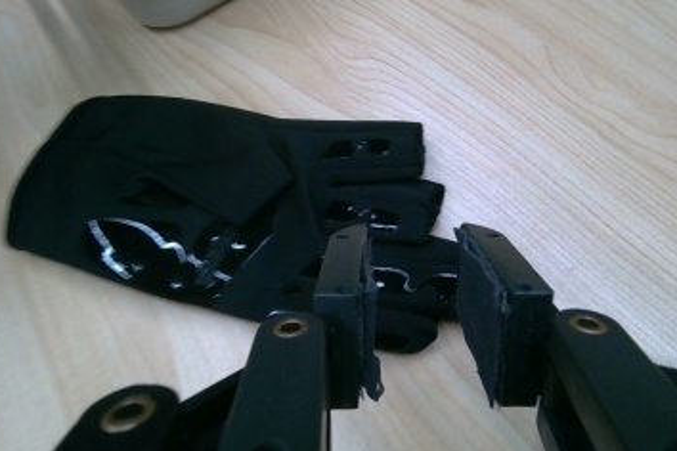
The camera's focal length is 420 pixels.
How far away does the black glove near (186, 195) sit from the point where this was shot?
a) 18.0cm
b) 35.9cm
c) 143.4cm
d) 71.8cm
a
